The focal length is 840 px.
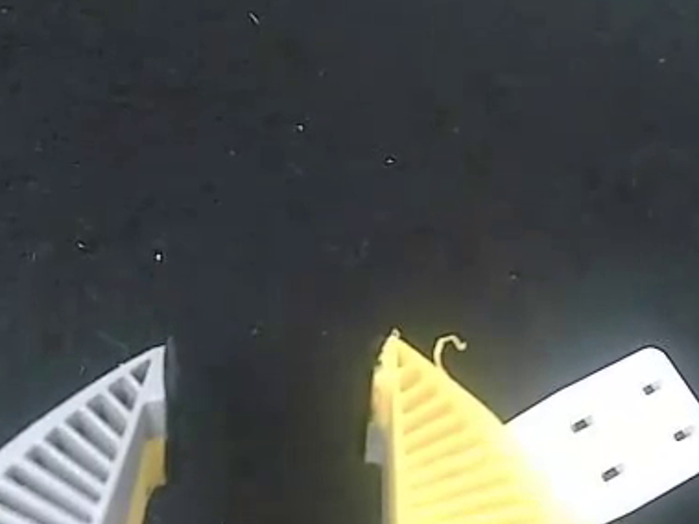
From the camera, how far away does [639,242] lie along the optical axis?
0.835 feet

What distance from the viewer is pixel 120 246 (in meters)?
0.204

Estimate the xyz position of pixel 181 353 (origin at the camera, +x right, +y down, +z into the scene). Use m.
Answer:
(-0.039, 0.021, 0.194)

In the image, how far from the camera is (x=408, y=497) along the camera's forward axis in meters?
0.097

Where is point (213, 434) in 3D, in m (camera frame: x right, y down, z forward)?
(-0.031, 0.039, 0.187)

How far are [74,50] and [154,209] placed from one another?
0.189 ft

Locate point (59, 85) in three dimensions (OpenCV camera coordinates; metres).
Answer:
(-0.079, -0.048, 0.224)

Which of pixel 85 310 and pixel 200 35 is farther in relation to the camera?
pixel 200 35

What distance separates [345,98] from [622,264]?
0.093 meters

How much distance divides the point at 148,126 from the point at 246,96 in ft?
0.103

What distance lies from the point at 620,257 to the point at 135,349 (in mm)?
141

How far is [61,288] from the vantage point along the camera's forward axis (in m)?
0.193

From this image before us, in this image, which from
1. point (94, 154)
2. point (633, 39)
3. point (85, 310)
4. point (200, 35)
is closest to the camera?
point (85, 310)

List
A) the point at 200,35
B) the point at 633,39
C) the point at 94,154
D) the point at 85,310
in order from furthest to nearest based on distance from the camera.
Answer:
the point at 633,39 → the point at 200,35 → the point at 94,154 → the point at 85,310

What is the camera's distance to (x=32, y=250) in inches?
7.72

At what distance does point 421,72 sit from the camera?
267mm

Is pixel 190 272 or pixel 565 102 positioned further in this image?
pixel 565 102

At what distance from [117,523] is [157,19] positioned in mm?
182

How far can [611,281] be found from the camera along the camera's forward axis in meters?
0.244

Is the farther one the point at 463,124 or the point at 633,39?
the point at 633,39

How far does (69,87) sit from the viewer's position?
0.224m

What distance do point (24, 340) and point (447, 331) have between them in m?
0.104

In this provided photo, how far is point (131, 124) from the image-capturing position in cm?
22.4
